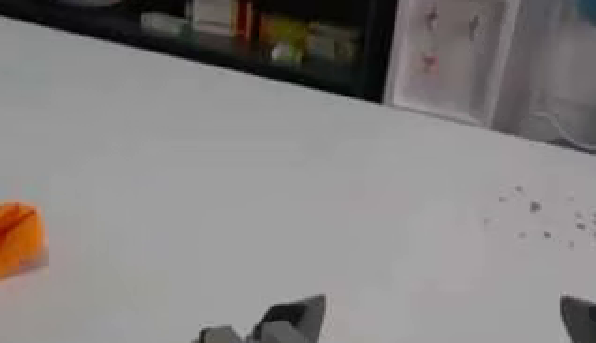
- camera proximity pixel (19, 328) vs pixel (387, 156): pixel (19, 328)
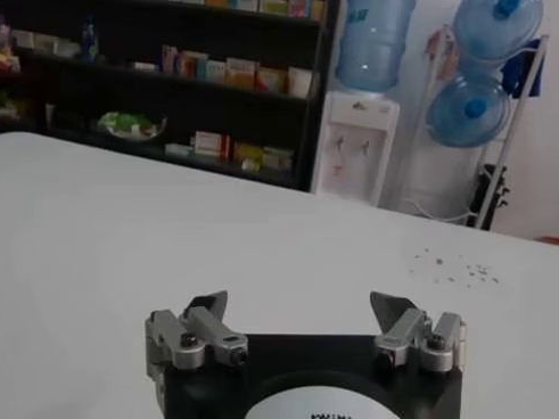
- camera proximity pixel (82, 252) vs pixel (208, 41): pixel (82, 252)
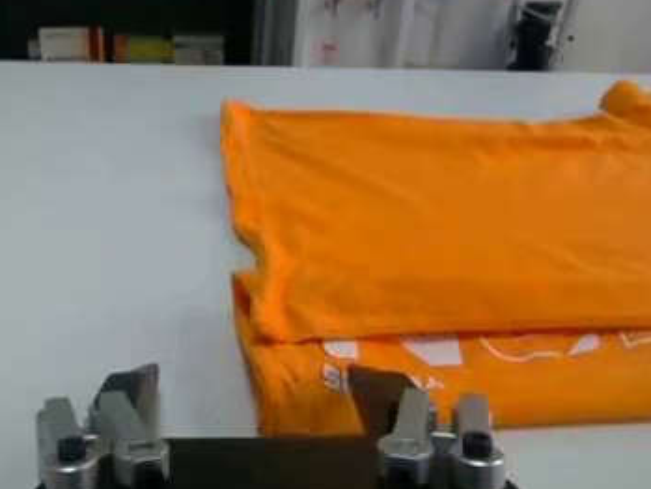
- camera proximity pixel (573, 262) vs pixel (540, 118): pixel (573, 262)
